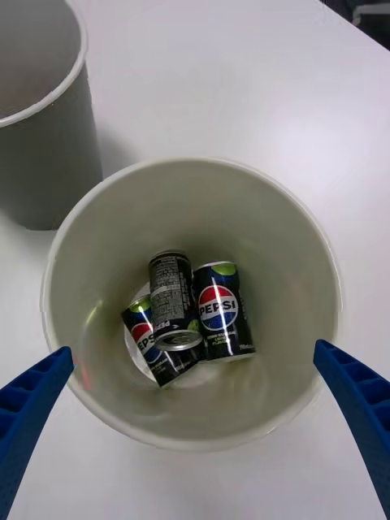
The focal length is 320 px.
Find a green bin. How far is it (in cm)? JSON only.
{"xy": [97, 406], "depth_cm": 18.8}
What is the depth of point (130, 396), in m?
0.256
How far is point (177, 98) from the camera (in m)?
0.561
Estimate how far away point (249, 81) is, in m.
0.590
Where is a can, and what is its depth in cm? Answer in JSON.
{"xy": [222, 311], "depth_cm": 33.7}
